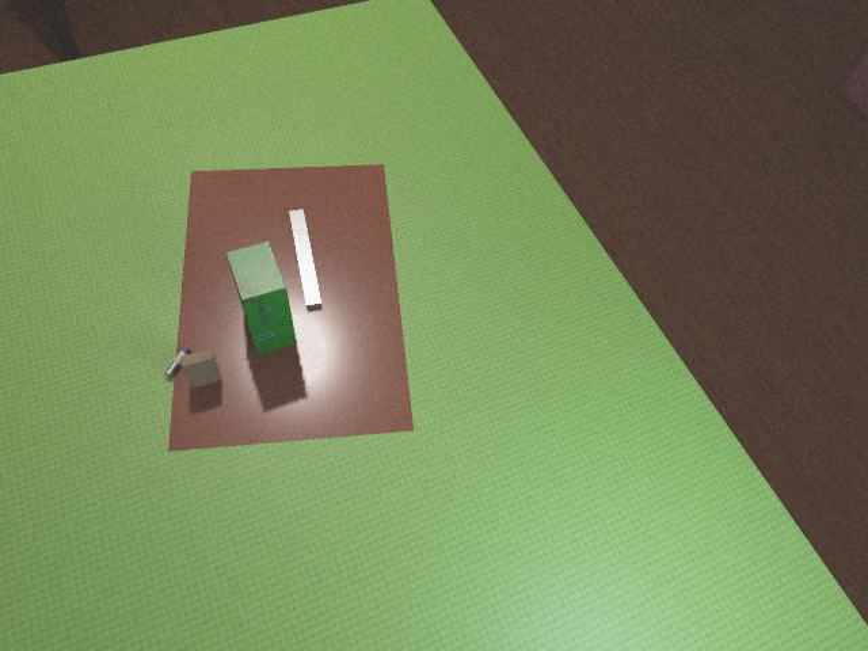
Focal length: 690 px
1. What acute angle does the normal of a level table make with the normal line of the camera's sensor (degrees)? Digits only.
32
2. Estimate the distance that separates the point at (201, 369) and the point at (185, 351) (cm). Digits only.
6.1
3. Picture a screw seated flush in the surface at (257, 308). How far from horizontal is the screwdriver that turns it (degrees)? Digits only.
0
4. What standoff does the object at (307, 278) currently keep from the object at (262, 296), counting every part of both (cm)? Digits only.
2.8
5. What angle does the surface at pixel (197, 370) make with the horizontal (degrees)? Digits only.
90
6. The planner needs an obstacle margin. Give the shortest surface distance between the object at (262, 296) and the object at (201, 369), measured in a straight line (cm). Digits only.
5.2
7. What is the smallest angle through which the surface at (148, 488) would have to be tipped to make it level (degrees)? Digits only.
0
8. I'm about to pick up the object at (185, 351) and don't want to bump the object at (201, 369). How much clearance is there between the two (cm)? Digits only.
2.0
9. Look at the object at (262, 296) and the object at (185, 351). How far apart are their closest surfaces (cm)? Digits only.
7.9
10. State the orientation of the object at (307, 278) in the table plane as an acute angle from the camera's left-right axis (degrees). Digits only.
76
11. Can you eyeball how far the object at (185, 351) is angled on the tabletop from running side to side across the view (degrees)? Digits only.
67
